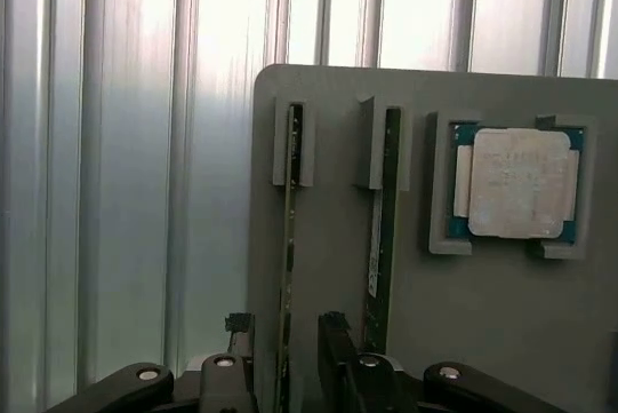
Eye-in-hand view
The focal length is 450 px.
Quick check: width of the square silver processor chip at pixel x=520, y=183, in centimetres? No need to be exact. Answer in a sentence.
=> The width across the square silver processor chip at pixel x=520, y=183 works out to 4 cm.
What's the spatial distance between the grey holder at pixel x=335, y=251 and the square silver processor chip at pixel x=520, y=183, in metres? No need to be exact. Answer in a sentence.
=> The vector from the grey holder at pixel x=335, y=251 to the square silver processor chip at pixel x=520, y=183 has a length of 0.08 m.
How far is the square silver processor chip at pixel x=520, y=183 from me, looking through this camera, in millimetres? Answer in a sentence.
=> Along the camera's viewing axis, the square silver processor chip at pixel x=520, y=183 is 177 mm out.
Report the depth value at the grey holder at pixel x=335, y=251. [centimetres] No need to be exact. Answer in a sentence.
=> In this image, the depth of the grey holder at pixel x=335, y=251 is roughly 19 cm.
